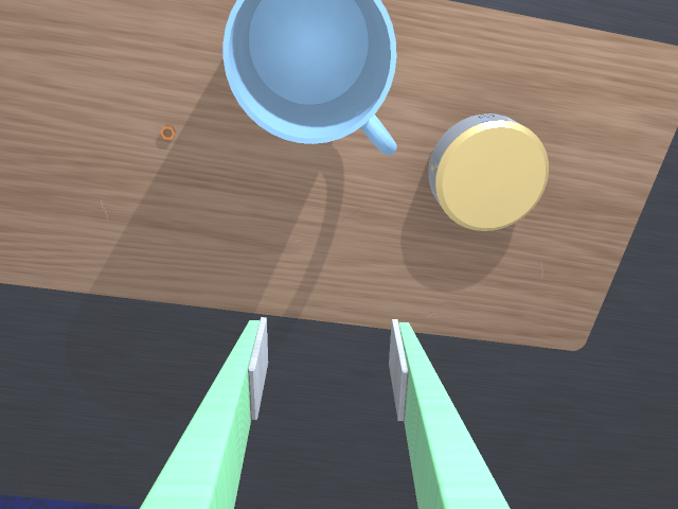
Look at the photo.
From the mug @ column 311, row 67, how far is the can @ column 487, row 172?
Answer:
about 148 millimetres
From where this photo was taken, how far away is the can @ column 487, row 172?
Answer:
about 399 millimetres
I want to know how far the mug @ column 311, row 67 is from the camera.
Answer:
about 391 millimetres
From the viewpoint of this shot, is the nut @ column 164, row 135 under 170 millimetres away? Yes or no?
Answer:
no
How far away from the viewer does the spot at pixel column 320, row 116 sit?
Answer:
about 358 millimetres
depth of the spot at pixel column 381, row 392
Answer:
about 522 millimetres
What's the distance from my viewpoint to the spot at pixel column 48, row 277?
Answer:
about 452 millimetres
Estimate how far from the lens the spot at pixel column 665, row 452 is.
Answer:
about 577 millimetres
